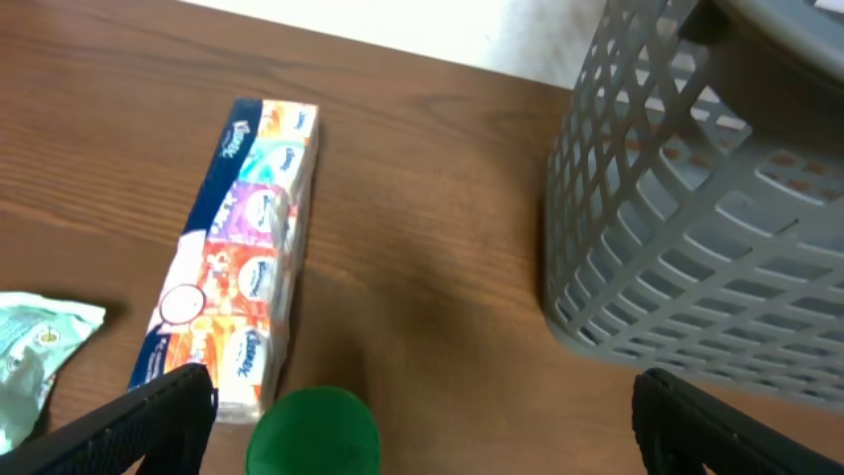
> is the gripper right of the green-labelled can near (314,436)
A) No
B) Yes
B
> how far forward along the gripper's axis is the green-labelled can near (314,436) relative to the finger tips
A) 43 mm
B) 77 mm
B
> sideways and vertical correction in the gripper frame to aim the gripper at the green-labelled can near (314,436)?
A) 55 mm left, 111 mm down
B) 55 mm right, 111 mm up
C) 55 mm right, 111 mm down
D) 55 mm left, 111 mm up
A
